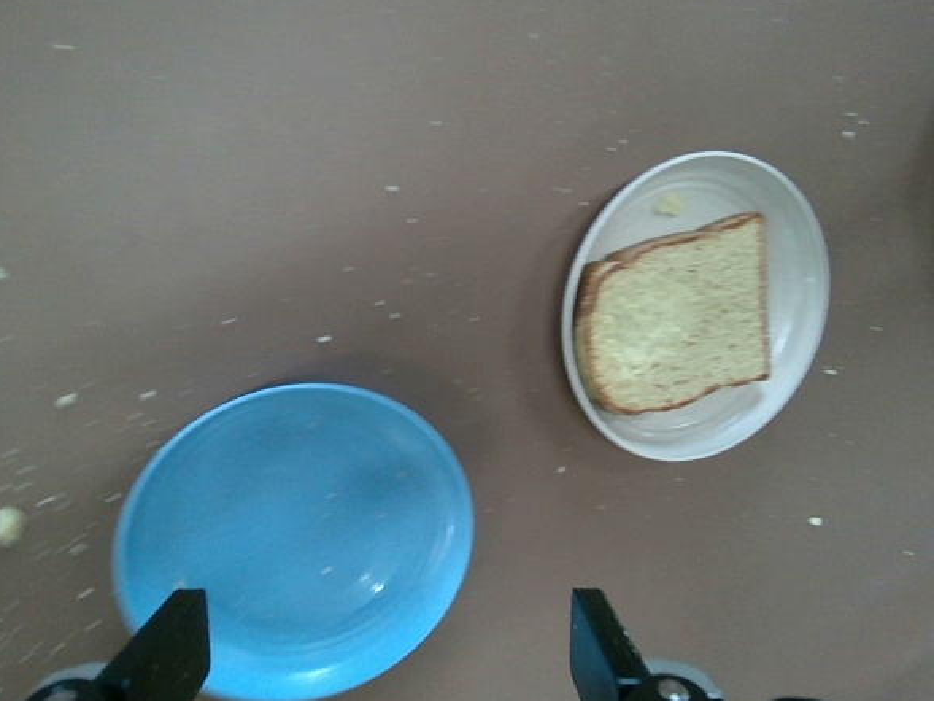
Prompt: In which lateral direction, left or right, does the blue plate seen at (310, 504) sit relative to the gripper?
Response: left

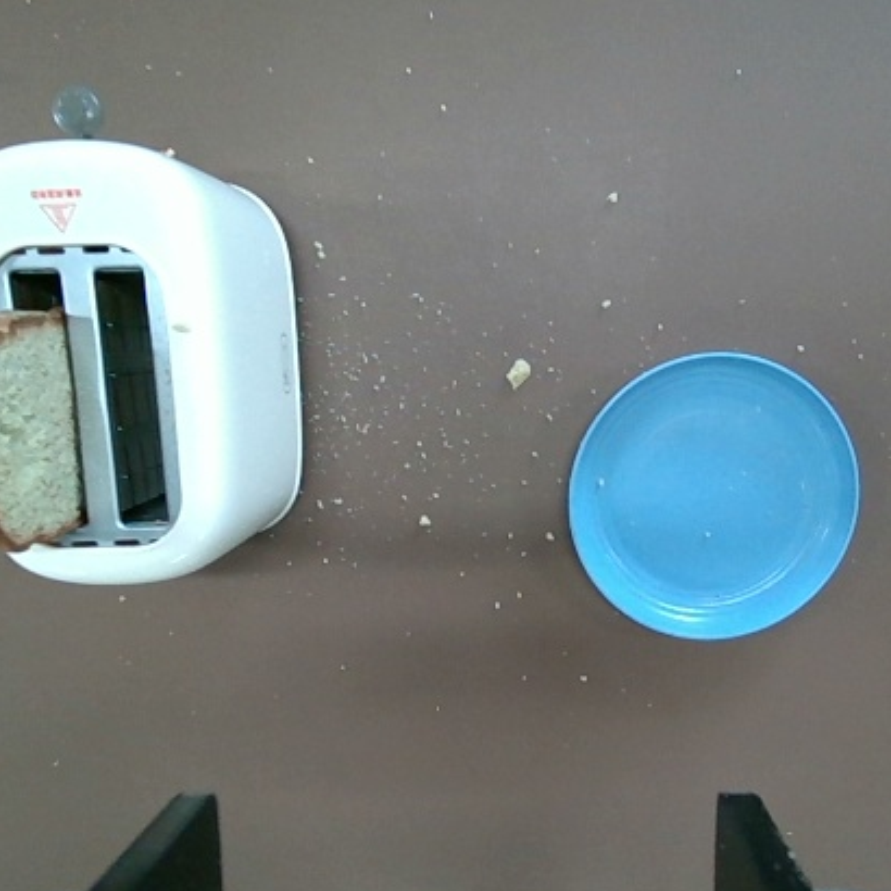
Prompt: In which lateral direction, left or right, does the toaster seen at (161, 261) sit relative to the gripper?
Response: left

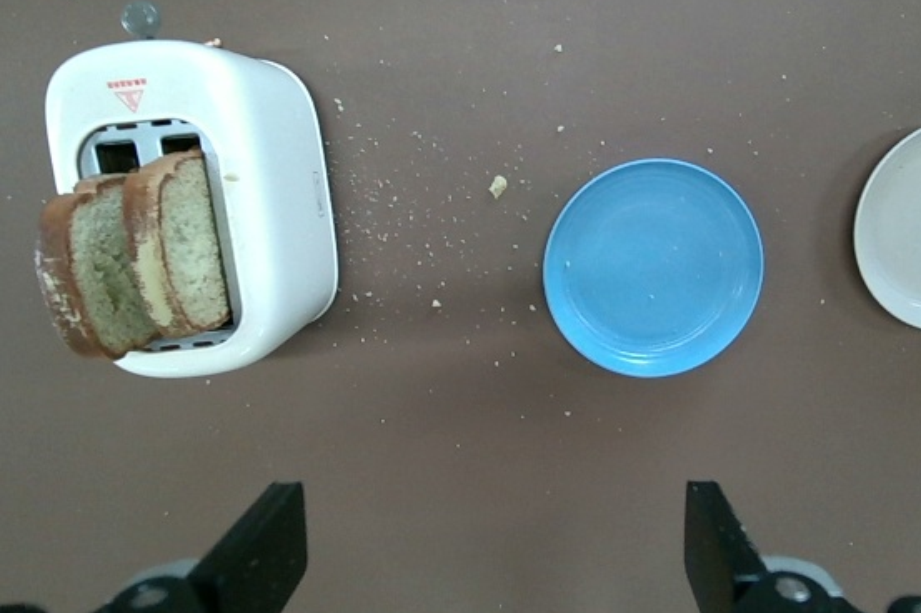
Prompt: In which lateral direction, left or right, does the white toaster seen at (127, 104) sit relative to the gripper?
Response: left

